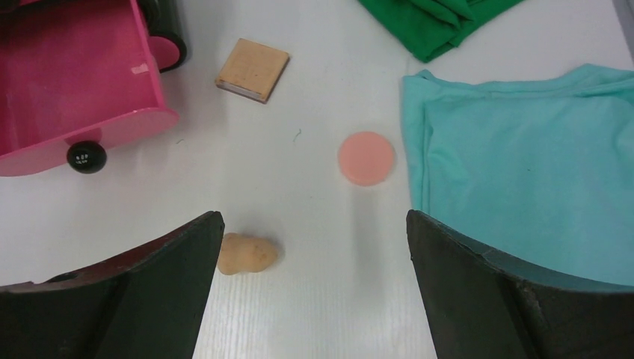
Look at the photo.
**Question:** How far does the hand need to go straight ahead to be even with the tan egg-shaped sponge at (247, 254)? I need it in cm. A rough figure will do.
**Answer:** 5 cm ahead.

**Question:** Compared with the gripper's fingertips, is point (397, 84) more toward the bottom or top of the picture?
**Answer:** Point (397, 84) is closer to the top edge than the gripper's fingertips.

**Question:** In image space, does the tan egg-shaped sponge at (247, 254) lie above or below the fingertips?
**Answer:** In the picture, the tan egg-shaped sponge at (247, 254) is below the fingertips.

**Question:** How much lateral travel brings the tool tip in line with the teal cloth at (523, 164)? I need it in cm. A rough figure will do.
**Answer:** From here, 20 cm right.

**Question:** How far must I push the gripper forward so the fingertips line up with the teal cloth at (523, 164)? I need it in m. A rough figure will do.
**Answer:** Approximately 0.12 m.

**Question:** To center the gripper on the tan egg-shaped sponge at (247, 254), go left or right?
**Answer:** The tan egg-shaped sponge at (247, 254)? left.

